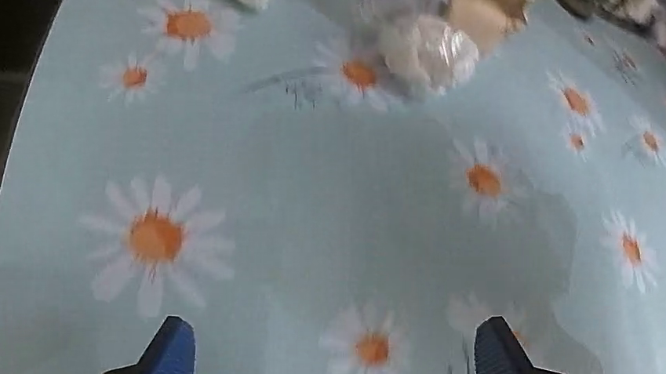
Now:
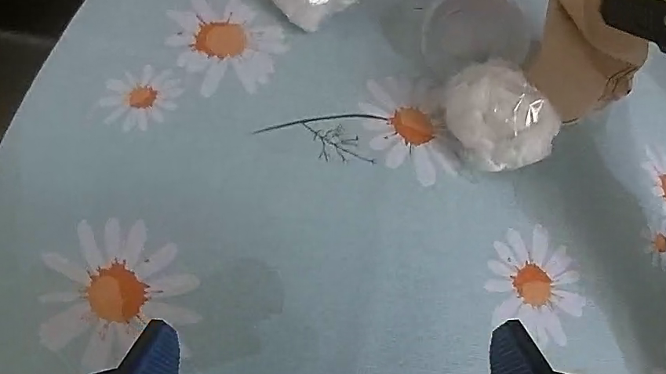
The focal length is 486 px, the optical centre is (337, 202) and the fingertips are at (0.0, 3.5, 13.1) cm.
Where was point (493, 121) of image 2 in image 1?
[427, 56]
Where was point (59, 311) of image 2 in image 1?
[106, 265]
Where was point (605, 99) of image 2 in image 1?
[508, 32]
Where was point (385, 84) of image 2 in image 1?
[329, 45]
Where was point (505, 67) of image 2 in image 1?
[427, 16]
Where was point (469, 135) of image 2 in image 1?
[409, 70]
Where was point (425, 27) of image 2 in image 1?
out of view
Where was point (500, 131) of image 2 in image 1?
[434, 62]
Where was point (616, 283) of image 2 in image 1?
[550, 174]
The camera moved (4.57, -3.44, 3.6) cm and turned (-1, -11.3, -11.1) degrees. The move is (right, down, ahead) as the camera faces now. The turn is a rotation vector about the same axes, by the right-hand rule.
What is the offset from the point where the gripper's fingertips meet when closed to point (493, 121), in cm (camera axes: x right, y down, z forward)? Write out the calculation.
Same point in image 1: (427, 56)
Lens distortion: small
Without the rotation = (427, 56) rotated by (1, 11.3, 11.1) degrees = (562, 68)
Disparity in x = 562 - 493 = 69 px
Pixels from centre = 562 - 337 = 225 px
Depth = (focal length * move right - pixels from centre * move ahead) / disparity = (486 * 4.57 - 225 * 3.6) / 69 = (2221.02 - 810) / 69 = 1411.02 / 69 = 20.4 cm
Right of the camera ≈ 6.8 cm
Down from the camera ≈ -3.5 cm
Offset = (right, down, depth) - fingertips = (6.8, -3.5, 20.4) - (0.0, 3.5, 13.1) = (6.8, -7.0, 7.3) cm
Between the fingers? no
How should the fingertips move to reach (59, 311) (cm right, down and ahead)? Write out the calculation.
Same point in image 1: (106, 265)
Lens distortion: too large to triangulate
Depth by eye ≈ 15.8 cm
Right of the camera ≈ -10.5 cm
Down from the camera ≈ 4.1 cm
Offset = (right, down, depth) - fingertips = (-10.5, 4.1, 15.8) - (0.0, 3.5, 13.1) = (-10.5, 0.6, 2.7) cm
Between the fingers? no
